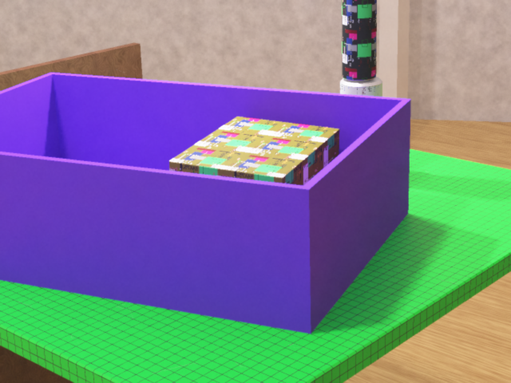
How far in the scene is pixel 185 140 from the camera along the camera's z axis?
5.137ft

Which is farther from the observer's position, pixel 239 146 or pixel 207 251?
pixel 239 146

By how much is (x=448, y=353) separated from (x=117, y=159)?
4.478 ft

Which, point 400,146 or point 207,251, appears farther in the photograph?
point 400,146

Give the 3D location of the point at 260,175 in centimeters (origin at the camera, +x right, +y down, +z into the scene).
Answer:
(0.7, -1.9, 126.3)

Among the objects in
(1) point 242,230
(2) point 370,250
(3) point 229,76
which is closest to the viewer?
(1) point 242,230

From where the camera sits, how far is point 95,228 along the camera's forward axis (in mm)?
1195

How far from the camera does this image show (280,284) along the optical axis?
3.659 ft

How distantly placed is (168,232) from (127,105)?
0.48m

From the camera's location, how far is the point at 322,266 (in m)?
1.13

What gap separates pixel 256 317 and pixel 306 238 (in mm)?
122

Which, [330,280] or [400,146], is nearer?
[330,280]

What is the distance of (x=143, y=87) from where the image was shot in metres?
1.57

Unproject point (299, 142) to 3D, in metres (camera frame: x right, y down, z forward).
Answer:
(0.059, -0.067, 1.378)

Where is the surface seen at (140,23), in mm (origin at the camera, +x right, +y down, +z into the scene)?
(-567, -832, 4994)

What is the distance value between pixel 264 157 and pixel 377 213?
164 mm

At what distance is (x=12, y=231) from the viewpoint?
1.25m

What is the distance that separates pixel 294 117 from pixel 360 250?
0.29 meters

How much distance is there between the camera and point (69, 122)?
1.65m

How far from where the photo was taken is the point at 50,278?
1248mm

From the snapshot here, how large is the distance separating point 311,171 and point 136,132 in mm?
368

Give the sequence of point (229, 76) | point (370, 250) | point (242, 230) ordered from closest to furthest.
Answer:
point (242, 230) → point (370, 250) → point (229, 76)

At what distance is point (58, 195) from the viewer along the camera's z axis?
47.30 inches
